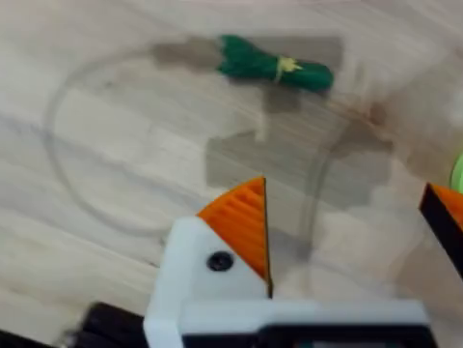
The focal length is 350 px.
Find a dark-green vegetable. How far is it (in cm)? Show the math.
Location: (273, 68)
Edge pixels: (221, 53), (329, 88)
Size in pixels = √((329 − 221)² + (88 − 53)²) = 114 px
True size ≈ 9.9 cm
Distance from the camera = focal length × true size / size in pixels = 350 × 9.9 / 114 = 30.4 cm
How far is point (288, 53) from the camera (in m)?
0.325
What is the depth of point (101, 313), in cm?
36.2
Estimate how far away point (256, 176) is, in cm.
35.1
